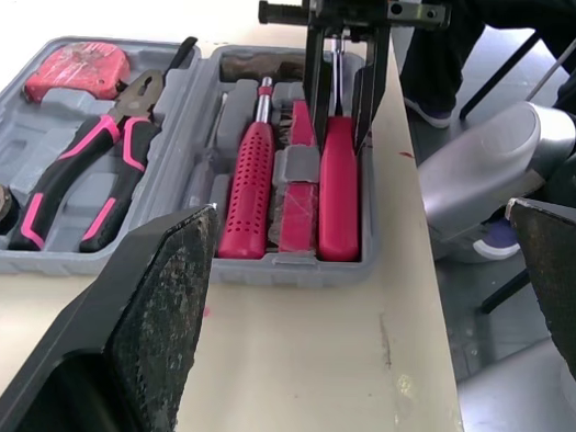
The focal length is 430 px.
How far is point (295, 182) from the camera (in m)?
0.243
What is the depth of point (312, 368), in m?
0.195
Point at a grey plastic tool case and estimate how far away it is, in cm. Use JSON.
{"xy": [20, 135], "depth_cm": 26.7}
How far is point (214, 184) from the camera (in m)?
0.248
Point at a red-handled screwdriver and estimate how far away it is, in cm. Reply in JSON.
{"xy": [244, 236], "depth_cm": 21.5}
